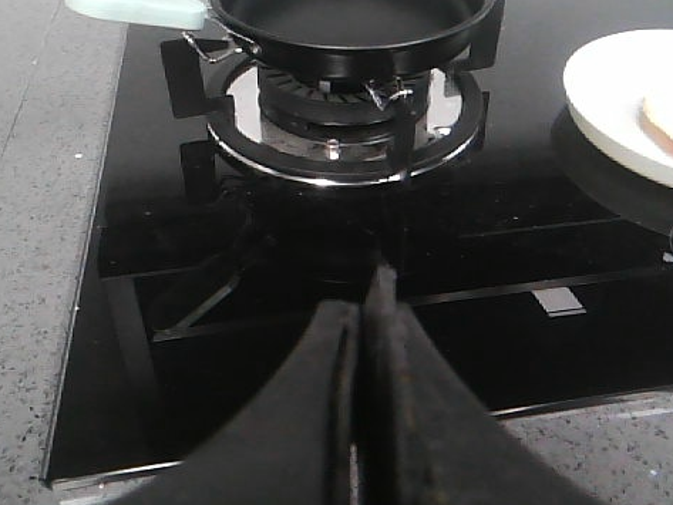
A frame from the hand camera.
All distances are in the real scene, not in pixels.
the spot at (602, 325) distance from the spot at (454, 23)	20.2 centimeters
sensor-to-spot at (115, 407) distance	28.8 centimeters
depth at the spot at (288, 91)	40.3 centimeters
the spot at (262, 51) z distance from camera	35.6 centimeters
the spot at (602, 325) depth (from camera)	31.6 centimeters
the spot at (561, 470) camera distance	26.8 centimeters
